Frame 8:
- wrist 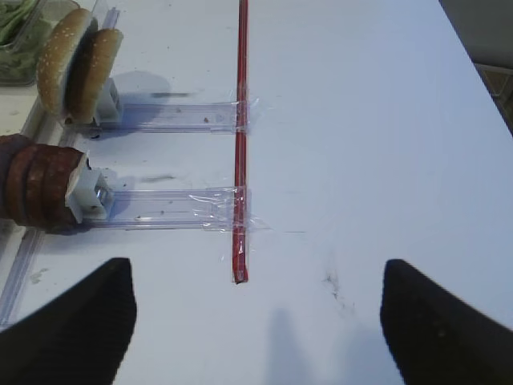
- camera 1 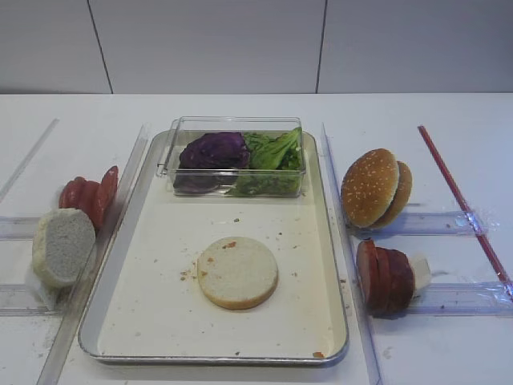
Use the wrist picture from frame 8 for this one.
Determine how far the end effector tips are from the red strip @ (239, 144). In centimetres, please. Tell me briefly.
Looks like 27.2 centimeters.
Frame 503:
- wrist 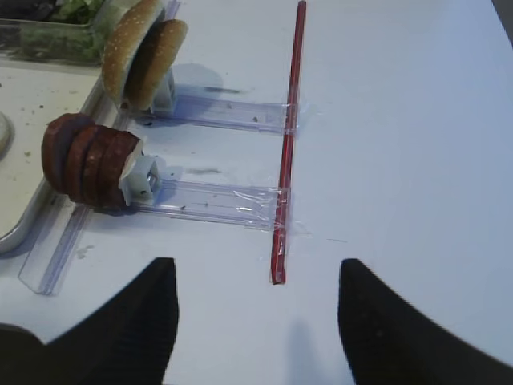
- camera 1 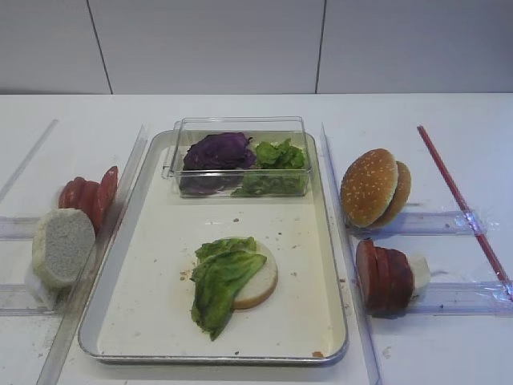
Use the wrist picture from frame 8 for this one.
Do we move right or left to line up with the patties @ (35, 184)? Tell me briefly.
Left, as far as I can tell.
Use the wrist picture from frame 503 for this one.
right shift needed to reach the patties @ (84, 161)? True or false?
false
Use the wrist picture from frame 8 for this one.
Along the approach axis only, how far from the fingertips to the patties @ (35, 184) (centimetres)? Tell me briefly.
About 16.3 centimeters.
